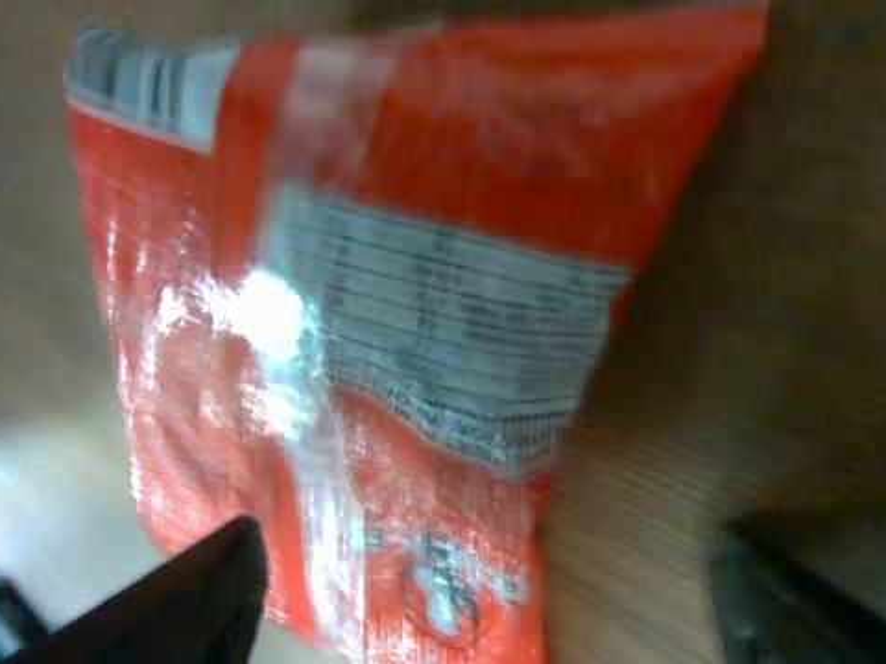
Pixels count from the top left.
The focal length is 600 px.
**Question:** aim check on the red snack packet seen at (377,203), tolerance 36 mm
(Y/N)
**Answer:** N

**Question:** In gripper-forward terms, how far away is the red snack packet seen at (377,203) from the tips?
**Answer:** around 19 mm

